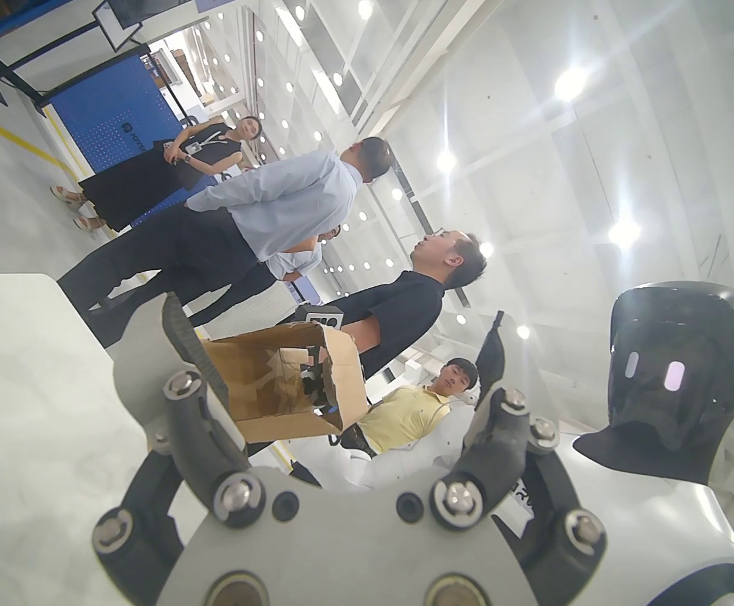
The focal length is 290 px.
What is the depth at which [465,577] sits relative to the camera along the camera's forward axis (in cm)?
4.7

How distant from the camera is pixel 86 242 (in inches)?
76.53

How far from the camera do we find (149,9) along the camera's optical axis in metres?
1.611

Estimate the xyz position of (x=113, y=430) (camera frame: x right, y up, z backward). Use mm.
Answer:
(-451, -228, -472)

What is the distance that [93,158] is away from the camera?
7.923 ft

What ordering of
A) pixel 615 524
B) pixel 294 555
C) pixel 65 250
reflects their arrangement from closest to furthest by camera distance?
pixel 294 555
pixel 615 524
pixel 65 250

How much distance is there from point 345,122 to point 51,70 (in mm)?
3551

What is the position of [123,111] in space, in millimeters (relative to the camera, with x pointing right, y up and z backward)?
(-2266, 1791, -2428)

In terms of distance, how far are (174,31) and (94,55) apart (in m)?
0.750

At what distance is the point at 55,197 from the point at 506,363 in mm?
2962

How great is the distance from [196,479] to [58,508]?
1.551ft

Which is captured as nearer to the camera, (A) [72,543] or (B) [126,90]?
(A) [72,543]

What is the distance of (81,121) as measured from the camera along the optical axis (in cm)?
232.4

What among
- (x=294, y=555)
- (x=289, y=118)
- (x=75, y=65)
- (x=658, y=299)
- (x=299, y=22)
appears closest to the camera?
(x=294, y=555)

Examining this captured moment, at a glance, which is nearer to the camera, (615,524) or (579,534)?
(579,534)

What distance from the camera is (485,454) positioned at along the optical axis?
0.228 ft

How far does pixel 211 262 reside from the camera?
1134 mm

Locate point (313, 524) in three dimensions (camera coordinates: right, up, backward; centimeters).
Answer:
(-1.0, -4.2, -5.3)

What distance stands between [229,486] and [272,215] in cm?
119.0

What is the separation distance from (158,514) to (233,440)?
0.075ft

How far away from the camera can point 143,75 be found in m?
2.429

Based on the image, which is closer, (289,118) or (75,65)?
(75,65)

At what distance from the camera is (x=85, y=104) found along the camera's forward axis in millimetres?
2306
